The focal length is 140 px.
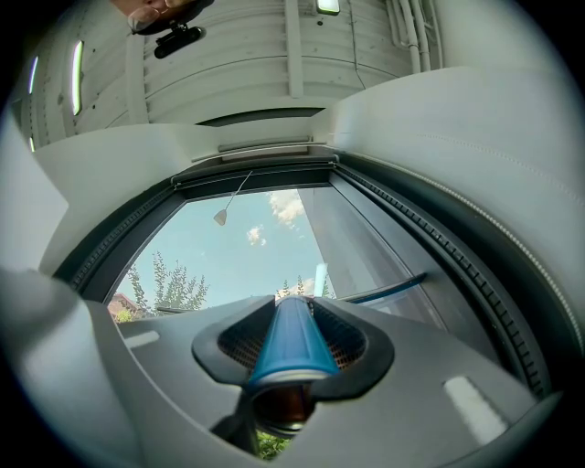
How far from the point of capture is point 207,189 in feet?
1.618

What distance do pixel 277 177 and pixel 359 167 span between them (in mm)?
296

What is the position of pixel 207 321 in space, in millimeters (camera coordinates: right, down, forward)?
(-46, 47, 56)

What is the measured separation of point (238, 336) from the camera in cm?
6.0

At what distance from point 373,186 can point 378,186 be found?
0.043 feet

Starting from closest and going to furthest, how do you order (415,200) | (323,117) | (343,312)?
1. (343,312)
2. (415,200)
3. (323,117)

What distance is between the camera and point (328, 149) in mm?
656

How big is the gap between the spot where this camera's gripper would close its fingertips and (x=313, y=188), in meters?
0.514

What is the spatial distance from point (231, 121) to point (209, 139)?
1.254ft

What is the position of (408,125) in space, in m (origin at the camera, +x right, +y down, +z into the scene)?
(0.248, -0.229, 0.214)

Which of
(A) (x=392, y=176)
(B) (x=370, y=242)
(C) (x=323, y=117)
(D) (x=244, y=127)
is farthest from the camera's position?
(D) (x=244, y=127)

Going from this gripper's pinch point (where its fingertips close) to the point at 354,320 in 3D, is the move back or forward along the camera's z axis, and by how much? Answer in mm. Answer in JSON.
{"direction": "back", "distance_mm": 42}

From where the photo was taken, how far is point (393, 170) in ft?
0.897

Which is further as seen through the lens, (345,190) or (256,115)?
(256,115)

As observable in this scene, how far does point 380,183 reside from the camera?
0.973 ft

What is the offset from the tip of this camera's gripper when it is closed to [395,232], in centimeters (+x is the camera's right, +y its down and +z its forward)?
(19.4, -4.5, 12.4)

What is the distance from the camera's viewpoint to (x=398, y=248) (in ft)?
0.732

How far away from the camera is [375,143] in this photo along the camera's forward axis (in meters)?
0.344

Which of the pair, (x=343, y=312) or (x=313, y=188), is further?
(x=313, y=188)

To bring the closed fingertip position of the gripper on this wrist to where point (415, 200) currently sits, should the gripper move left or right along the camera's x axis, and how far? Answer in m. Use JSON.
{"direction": "right", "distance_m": 0.234}

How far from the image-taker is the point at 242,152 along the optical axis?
63.1 centimetres

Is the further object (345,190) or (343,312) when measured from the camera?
(345,190)

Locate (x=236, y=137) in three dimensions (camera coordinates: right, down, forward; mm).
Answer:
(-495, -746, 963)

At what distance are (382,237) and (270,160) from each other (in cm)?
44.6

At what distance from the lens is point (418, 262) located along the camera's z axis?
0.179 metres

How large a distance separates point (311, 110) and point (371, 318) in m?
1.472

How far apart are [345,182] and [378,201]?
17.3 centimetres
